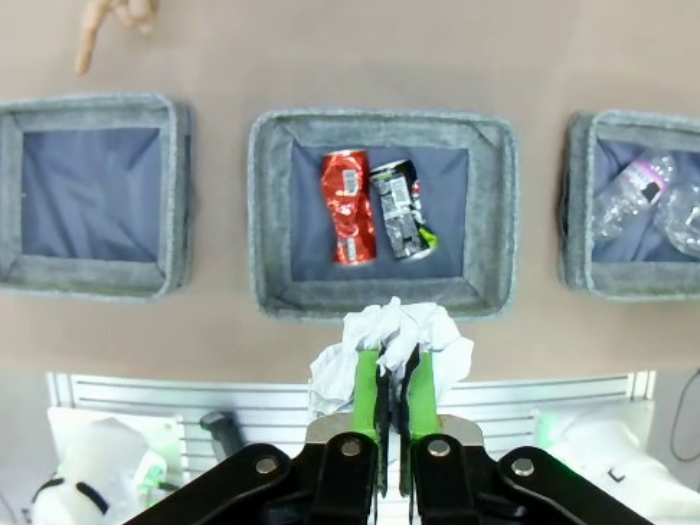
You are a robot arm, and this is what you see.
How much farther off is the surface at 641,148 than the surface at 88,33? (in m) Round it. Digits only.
0.16
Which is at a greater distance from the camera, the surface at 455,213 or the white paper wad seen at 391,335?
surface at 455,213
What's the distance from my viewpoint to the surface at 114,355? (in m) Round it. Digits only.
0.62
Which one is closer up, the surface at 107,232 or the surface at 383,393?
surface at 383,393
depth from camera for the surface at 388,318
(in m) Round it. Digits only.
0.15
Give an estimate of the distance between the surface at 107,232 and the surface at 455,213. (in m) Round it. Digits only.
0.42
